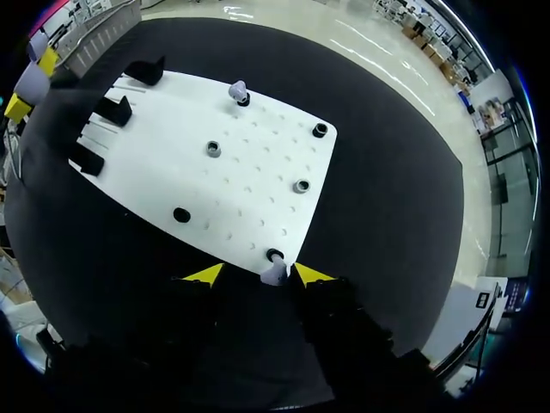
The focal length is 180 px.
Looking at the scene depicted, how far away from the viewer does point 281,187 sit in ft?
0.507

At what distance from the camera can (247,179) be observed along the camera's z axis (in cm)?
15.2

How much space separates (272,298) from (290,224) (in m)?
0.068

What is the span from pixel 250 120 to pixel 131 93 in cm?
16.0

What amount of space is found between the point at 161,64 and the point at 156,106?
5.0cm

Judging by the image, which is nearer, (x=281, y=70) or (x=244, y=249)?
(x=244, y=249)

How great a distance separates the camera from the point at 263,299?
0.140 m

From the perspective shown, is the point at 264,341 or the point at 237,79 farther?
the point at 237,79

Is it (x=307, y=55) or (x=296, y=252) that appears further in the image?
(x=307, y=55)

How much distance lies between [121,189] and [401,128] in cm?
35.7

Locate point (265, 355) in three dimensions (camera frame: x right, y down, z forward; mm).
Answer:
(1, 152, 131)

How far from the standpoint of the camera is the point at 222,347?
127mm

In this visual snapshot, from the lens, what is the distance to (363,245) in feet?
0.523

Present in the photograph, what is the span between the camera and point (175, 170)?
145 millimetres

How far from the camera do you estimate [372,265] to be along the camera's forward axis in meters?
0.157

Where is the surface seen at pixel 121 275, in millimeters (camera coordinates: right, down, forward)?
(-139, 73, 124)

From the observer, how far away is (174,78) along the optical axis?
158 millimetres
